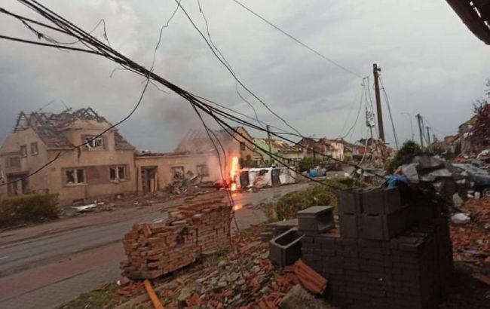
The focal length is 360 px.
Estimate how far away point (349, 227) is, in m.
4.883
